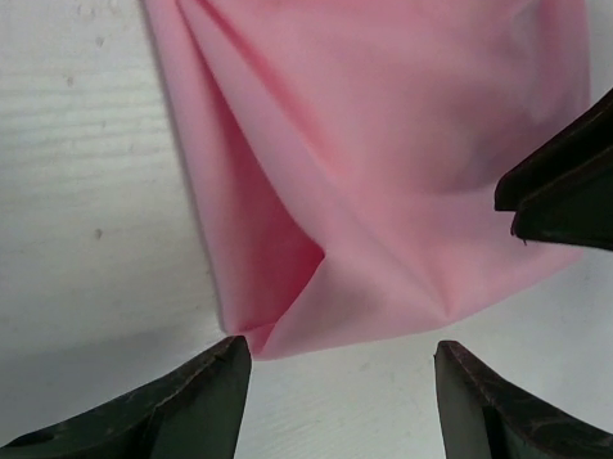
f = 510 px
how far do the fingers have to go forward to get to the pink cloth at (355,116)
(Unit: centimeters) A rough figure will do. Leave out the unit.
8

